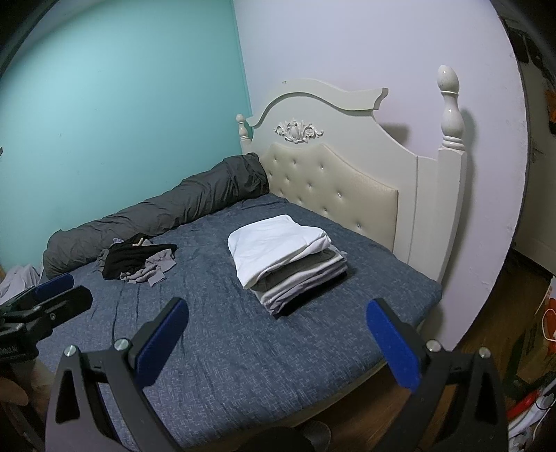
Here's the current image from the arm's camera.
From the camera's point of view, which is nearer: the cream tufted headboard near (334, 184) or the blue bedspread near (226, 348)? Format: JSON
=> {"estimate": "blue bedspread"}
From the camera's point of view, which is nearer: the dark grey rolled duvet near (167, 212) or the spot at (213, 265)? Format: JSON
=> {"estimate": "spot at (213, 265)"}
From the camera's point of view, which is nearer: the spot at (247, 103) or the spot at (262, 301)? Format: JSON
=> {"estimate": "spot at (262, 301)"}
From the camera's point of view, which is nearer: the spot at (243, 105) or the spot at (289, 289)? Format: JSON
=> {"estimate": "spot at (289, 289)"}
